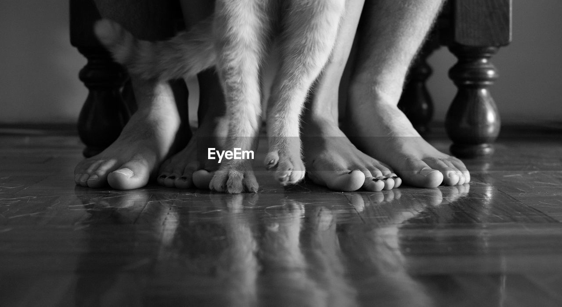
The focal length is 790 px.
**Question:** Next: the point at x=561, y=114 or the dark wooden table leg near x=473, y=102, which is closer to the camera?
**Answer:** the dark wooden table leg near x=473, y=102

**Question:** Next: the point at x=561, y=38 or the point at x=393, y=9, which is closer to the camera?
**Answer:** the point at x=393, y=9

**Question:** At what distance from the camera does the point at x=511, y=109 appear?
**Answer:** approx. 4.8 feet

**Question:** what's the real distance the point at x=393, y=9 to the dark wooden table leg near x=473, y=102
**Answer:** approx. 0.7 feet

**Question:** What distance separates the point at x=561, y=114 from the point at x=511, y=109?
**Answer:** approx. 0.3 feet

